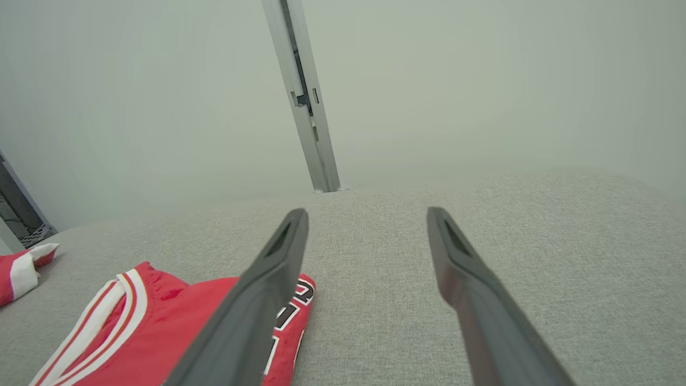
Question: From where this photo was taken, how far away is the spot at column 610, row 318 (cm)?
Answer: Approx. 21.0 cm.

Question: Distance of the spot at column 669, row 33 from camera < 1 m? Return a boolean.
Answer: True

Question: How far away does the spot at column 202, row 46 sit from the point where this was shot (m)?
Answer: Approx. 0.692 m.

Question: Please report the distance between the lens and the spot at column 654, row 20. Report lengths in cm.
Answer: Approx. 54.6 cm.

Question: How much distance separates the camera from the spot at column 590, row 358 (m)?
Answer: Approx. 0.189 m.

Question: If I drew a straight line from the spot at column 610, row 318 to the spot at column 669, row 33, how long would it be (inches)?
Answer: Approx. 28.3 in.

